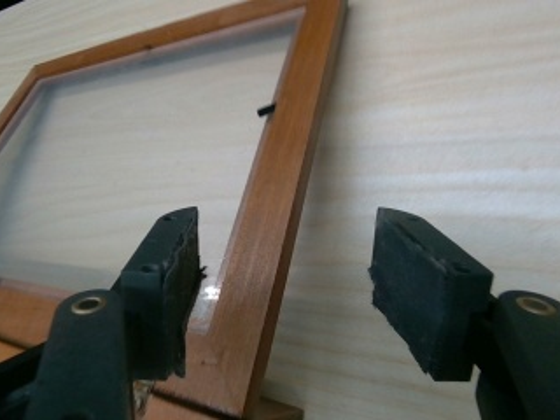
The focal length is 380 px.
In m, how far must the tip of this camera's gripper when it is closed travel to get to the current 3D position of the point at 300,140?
0.041

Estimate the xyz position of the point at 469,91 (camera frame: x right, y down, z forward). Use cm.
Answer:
(7.5, -4.7, 15.6)

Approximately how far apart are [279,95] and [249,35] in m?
0.077

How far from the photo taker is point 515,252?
13.0cm

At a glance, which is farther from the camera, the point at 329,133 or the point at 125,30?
the point at 125,30

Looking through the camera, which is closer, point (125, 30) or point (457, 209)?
point (457, 209)

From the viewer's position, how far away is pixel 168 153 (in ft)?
0.702

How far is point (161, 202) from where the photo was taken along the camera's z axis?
0.203 m

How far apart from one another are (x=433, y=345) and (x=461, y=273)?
0.015 meters

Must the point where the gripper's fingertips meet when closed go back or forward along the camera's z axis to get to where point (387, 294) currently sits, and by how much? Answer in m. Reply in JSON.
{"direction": "back", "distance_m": 0.025}

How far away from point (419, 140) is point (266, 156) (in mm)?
64

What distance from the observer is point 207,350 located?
0.108 metres

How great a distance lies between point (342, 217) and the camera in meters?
0.159

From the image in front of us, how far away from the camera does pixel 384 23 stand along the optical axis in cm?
18.5

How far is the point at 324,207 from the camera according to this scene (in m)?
0.163

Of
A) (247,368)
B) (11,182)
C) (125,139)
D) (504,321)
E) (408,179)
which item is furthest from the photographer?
(11,182)

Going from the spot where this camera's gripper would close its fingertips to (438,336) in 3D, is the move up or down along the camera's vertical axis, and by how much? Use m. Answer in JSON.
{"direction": "down", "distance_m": 0.017}

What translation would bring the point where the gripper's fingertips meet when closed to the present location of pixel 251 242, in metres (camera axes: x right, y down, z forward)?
(-0.010, 0.004, 0.010)

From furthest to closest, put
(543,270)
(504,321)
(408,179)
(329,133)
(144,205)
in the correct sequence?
(144,205) → (329,133) → (408,179) → (543,270) → (504,321)

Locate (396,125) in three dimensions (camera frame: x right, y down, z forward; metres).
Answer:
(0.049, -0.036, 0.164)

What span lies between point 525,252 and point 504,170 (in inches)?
1.19

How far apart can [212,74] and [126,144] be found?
6.9 centimetres

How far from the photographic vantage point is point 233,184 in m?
0.187

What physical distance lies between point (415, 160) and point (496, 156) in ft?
0.090

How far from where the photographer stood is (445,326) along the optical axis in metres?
0.071

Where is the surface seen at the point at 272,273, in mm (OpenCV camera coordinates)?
(-3, 19, 114)

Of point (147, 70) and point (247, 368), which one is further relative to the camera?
point (147, 70)
